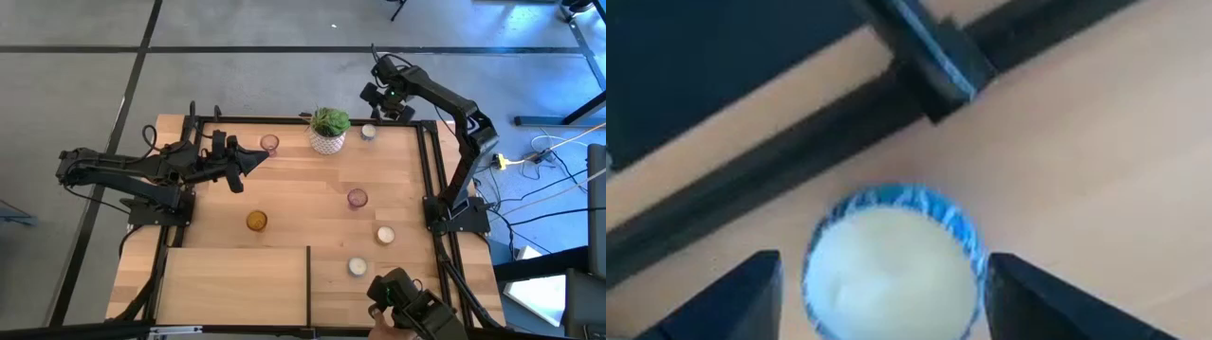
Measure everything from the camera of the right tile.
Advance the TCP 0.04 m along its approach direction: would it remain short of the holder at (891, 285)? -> yes
